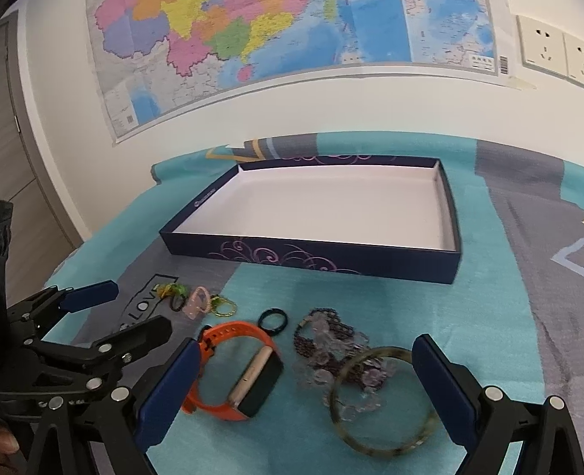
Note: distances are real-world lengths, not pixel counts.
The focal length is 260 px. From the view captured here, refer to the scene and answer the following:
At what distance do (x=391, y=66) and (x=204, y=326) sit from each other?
40.4 cm

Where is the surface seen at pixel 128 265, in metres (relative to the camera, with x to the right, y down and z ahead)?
(-0.215, 0.031, 0.294)

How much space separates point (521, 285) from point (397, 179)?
20.2 cm

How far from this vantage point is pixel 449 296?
0.522 ft

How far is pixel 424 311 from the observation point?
15.6cm

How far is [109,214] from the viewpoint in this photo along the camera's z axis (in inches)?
35.18

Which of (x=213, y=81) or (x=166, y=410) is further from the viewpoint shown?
(x=213, y=81)

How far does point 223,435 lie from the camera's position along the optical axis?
4.54 inches

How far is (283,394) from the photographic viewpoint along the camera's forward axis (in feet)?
0.435

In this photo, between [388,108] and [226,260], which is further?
[388,108]

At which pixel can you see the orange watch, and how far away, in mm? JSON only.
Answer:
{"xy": [234, 369], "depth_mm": 153}

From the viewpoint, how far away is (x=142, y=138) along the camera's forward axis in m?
0.580

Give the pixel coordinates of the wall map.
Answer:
[294,28]

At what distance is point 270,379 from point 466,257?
0.180 metres

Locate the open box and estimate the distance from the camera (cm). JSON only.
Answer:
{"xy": [302, 260], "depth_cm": 21.0}

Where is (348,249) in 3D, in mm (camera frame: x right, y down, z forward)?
(40, 8, 184)

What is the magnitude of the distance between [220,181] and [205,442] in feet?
1.079

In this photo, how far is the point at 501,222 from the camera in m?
0.208

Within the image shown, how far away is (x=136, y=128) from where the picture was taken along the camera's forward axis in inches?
22.29

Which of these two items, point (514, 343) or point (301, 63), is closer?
point (514, 343)
